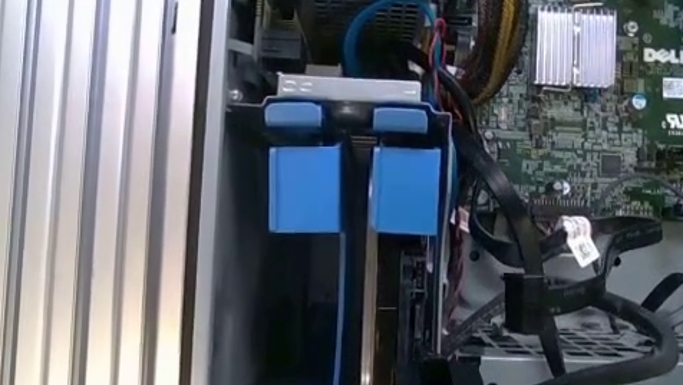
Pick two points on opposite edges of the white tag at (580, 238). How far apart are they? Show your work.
Real span ≈ 2.0 cm
Edge pixels: (571, 218), (591, 262)
Span in pixels = √((591 - 571)² + (262 - 218)²) = 48 px
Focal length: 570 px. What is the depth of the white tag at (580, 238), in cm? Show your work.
Distance = focal length · real span / span in pixels = 570 · 2.0 / 48 = 23.8 cm
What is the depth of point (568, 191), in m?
0.310
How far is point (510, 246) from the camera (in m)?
0.308
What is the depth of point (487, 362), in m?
0.227
